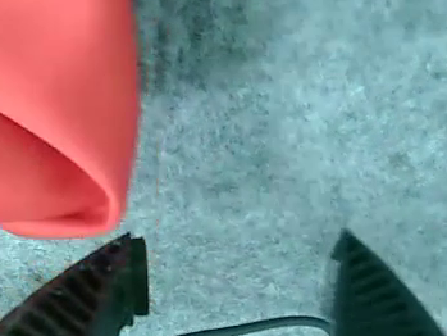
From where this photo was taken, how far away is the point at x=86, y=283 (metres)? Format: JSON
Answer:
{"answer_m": 0.11}
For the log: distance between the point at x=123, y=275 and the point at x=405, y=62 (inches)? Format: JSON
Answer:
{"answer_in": 4}
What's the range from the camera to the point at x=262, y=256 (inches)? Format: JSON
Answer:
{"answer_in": 8}
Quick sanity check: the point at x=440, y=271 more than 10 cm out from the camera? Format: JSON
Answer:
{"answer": true}
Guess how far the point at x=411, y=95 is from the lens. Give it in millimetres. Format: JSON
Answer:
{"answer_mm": 168}
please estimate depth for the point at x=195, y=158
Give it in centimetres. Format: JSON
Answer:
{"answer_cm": 19}
